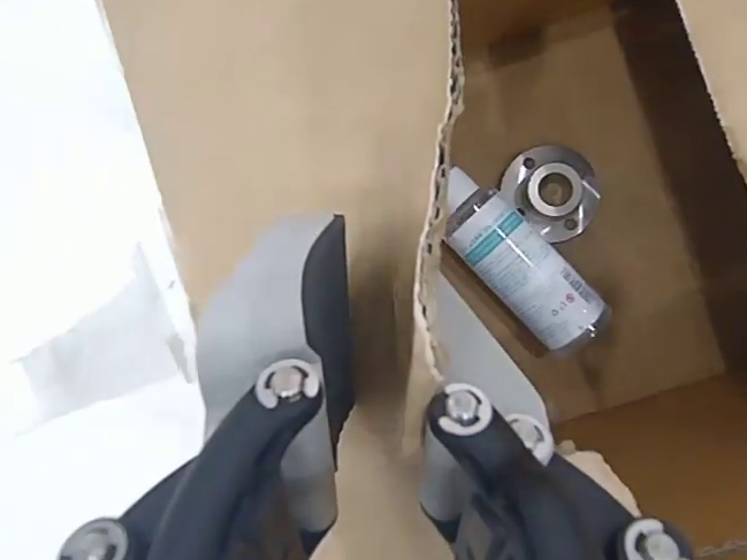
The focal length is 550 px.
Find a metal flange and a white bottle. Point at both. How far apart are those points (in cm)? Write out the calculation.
Metal flange: pixel (547, 193), depth ≈ 29.8 cm
White bottle: pixel (524, 265), depth ≈ 28.4 cm
Gap across the image ≈ 4.2 cm
Depth gap = 29.8 - 28.4 = 1.4 cm
Straight-line distance = √(gap across the image² + depth gap²) = √(4.2² + 1.4²) = 4.4 cm
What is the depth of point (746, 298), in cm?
30.3
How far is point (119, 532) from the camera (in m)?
0.070
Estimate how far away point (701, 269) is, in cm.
30.7
